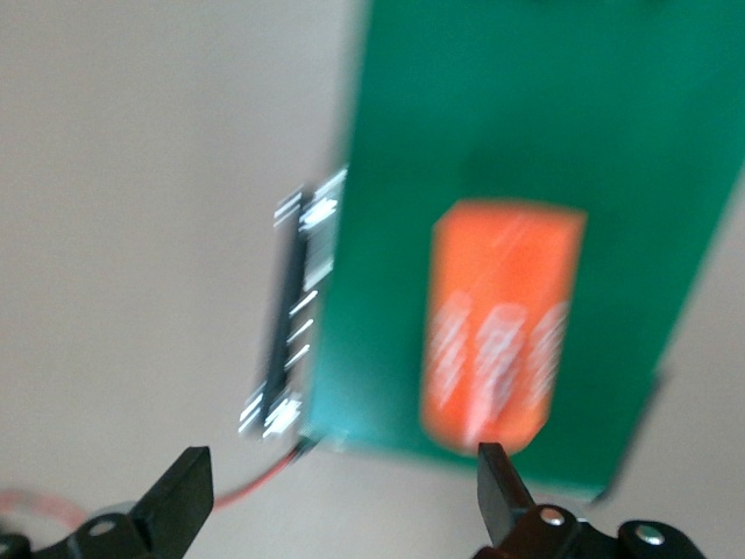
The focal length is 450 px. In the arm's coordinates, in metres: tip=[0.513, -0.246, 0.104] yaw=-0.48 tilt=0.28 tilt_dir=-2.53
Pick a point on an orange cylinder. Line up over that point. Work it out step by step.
Orange cylinder: pixel (502, 332)
Spot straight below the gripper: (367, 384)
Offset right in the picture ≈ 0.056 m
Offset up in the picture ≈ 0.038 m
Picture right, in the arm's axes = (cos(yaw), sin(yaw)) = (cos(-0.48), sin(-0.48)) = (0.887, -0.462)
Picture up, in the arm's axes = (-sin(yaw), cos(yaw)) = (0.462, 0.887)
Move = offset right × picture right + offset up × picture up = 0.056 × (0.887, -0.462) + 0.038 × (0.462, 0.887) = (0.067, 0.008) m
Goal = tip + move = (0.513, -0.246) + (0.067, 0.008) = (0.580, -0.238) m
Length of the move = √(0.067² + 0.008²) = 0.067 m
Lined up to begin with (within 0.02 m)? 0.067 ≥ 0.02, so no
